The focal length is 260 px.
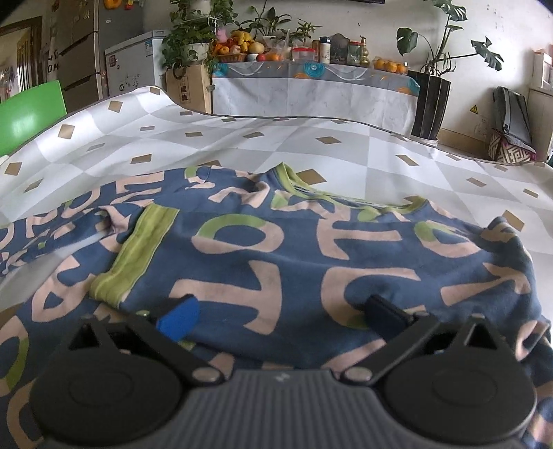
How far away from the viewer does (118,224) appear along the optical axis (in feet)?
0.668

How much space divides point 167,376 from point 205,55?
177.8 cm

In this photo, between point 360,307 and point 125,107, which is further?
point 125,107

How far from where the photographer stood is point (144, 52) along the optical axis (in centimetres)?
116.6

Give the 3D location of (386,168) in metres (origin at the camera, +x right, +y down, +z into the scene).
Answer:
(0.189, -0.128, 0.429)

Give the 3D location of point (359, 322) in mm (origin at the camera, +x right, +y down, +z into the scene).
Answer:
(46, 49, 142)

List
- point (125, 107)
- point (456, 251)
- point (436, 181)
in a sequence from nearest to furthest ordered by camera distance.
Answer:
point (456, 251) → point (436, 181) → point (125, 107)

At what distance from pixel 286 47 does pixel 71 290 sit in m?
1.725

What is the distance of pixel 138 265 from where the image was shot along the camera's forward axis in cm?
17.7

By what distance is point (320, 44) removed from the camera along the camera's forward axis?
4.214 feet

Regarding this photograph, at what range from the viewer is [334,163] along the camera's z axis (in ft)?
1.369

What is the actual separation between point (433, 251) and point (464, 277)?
3.3 centimetres

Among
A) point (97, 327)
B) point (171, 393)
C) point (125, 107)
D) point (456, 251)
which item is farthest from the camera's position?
point (125, 107)

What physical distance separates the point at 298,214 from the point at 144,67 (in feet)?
5.751

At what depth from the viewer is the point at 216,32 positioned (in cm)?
126.1

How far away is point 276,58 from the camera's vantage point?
1.313 m

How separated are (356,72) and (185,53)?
1.044 m

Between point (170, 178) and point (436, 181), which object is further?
point (436, 181)

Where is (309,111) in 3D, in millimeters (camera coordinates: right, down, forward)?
(161, -744, 1377)

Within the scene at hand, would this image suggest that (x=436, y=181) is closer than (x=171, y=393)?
No

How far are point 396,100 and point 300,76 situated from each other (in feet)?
1.856

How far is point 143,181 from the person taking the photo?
1.003 ft

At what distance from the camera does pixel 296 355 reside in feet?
0.423
